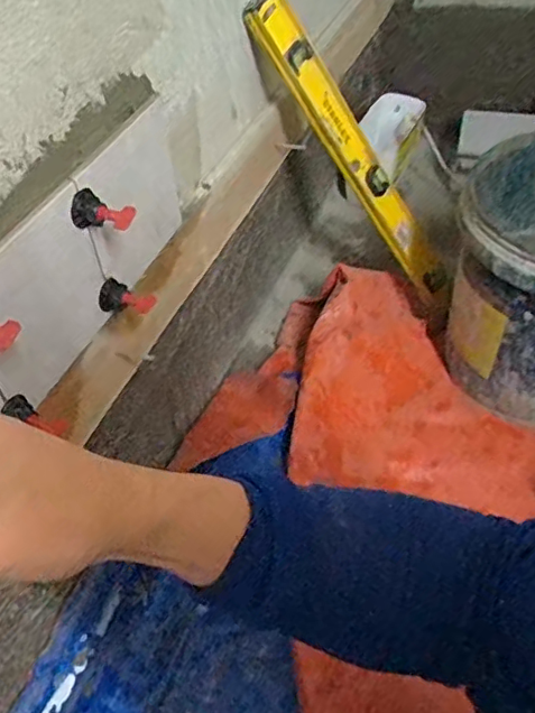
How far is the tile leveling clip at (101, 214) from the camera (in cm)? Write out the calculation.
Edges: (71, 201), (130, 225)
Real span ~ 5.3 cm
Span in pixels = sqrt((130 - 71)**2 + (225 - 201)**2) = 64 px
Focal length ~ 630 px
Depth = focal length * real span / span in pixels = 630 * 5.3 / 64 = 52.2 cm
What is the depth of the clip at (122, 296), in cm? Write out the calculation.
Edges: (100, 289), (150, 310)
Real span ~ 5.1 cm
Span in pixels = sqrt((150 - 100)**2 + (310 - 289)**2) = 54 px
Depth = focal length * real span / span in pixels = 630 * 5.1 / 54 = 59.5 cm
